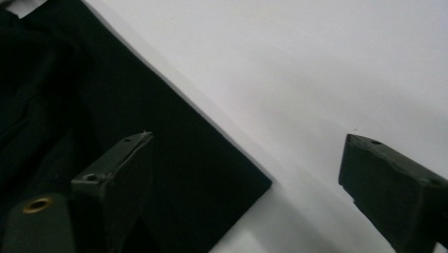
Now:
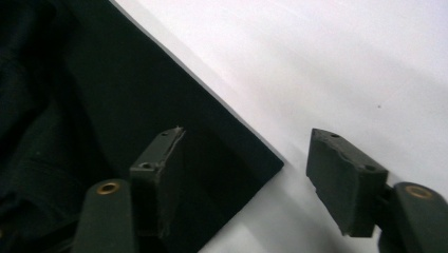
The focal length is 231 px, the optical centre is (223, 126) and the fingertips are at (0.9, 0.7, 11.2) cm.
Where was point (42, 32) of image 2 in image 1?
[61, 69]
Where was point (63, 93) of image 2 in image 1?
[78, 122]
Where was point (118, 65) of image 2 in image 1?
[127, 97]
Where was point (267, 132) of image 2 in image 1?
[258, 153]
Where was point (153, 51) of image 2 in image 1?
[157, 83]
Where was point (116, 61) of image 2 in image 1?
[125, 93]
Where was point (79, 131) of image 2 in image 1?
[92, 155]
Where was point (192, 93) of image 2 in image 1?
[192, 120]
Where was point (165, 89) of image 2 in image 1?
[168, 117]
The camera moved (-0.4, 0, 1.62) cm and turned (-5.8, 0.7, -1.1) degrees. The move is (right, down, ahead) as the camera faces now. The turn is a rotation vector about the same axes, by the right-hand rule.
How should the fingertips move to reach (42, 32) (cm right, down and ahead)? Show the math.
Same point in image 1: (61, 69)
Lens distortion: small, but the point shifts too little to triangulate reliably
Estimated depth ≈ 16.9 cm
Right of the camera ≈ -13.4 cm
Down from the camera ≈ -7.0 cm
Offset = (right, down, depth) - fingertips = (-13.4, -7.0, 16.9) - (0.9, 0.7, 11.2) = (-14.3, -7.7, 5.7) cm
If I closed now, would that point be between the fingertips? no
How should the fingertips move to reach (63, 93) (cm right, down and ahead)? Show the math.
Same point in image 1: (78, 122)
Lens distortion: small
Without the rotation = (78, 122) rotated by (5.8, -0.7, 1.1) degrees = (73, 95)
Parallax in x = 73 - 63 = 10 px
Pixels from centre = 73 - 223 = -150 px
Depth = (focal length · move right - pixels from centre · move ahead) / parallax = (231 · (-0.4) - (-150) · 1.62) / 10 = (-92.4 - (-243)) / 10 = 150.6 / 10 = 15.1 cm
Right of the camera = (x - centre x) · depth / focal length = (63 - 223) · 15.1 / 231 = -10.5 cm
Down from the camera = (y - centre y) · depth / focal length = (93 - 126) · 15.1 / 231 = -2.2 cm
Offset = (right, down, depth) - fingertips = (-10.5, -2.2, 15.1) - (0.9, 0.7, 11.2) = (-11.4, -2.9, 3.9) cm
If I closed now, would that point be between the fingertips? no
